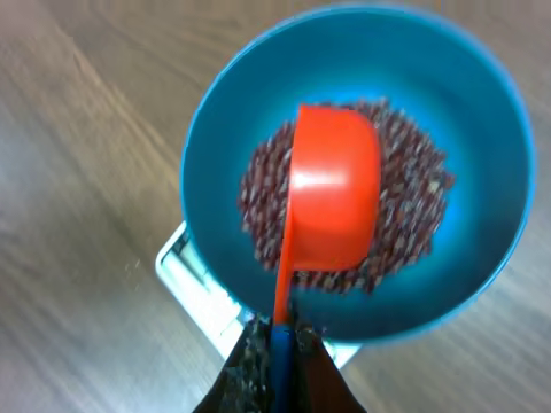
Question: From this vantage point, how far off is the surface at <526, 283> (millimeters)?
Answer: roughly 234 mm

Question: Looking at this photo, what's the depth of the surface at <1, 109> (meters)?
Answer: roughly 0.395 m

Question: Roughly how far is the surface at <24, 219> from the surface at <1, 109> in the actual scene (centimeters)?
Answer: roughly 12.8 cm

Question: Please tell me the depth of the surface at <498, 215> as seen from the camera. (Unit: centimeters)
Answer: roughly 17.1 cm

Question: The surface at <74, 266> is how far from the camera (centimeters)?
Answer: roughly 33.4 cm

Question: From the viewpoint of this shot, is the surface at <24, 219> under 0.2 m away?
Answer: no

